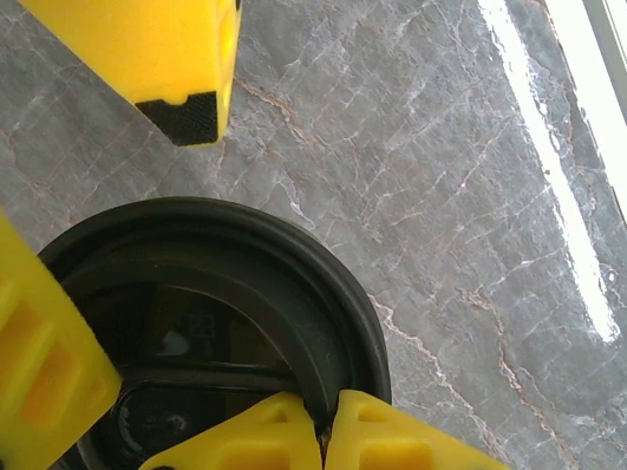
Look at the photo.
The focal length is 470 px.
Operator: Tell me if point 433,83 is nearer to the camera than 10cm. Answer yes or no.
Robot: No.
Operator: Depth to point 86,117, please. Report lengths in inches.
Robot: 8.0in.
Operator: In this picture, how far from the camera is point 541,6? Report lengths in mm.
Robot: 184mm.
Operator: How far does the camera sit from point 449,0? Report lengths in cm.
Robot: 18.6cm.
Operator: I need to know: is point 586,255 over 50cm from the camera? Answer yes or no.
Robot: No.
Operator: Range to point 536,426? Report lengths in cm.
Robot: 20.7cm.
